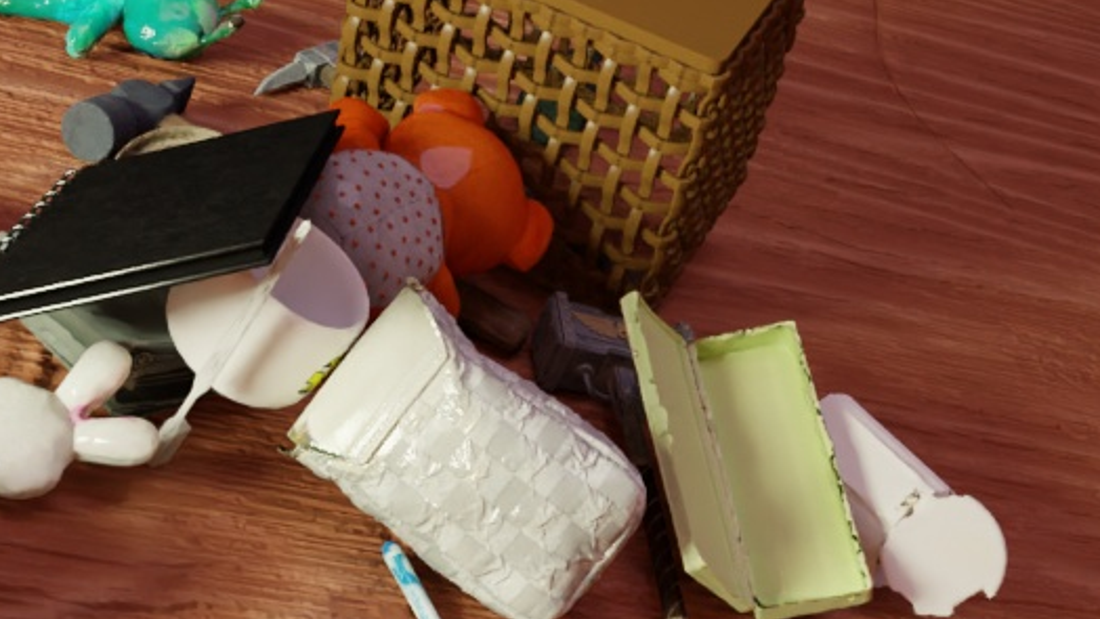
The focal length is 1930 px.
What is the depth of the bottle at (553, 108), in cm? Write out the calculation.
Edges: (556, 50), (556, 136)
Physical size: about 6.8 cm
Apparent size = 136 - 50 = 86 px
Depth = focal length * physical size / apparent size = 1930 * 6.8 / 86 = 152.6 cm
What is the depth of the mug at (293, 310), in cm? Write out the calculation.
Edges: (190, 369), (363, 279)
Physical size: about 10.4 cm
Apparent size = sqrt((363 - 190)^2 + (369 - 279)^2) = 195 px
Depth = focal length * physical size / apparent size = 1930 * 10.4 / 195 = 102.9 cm
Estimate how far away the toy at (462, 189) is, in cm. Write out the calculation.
Edges: (348, 96), (513, 353)
Physical size: about 18.4 cm
Apparent size = sqrt((513 - 348)^2 + (353 - 96)^2) = 305 px
Depth = focal length * physical size / apparent size = 1930 * 18.4 / 305 = 116.4 cm
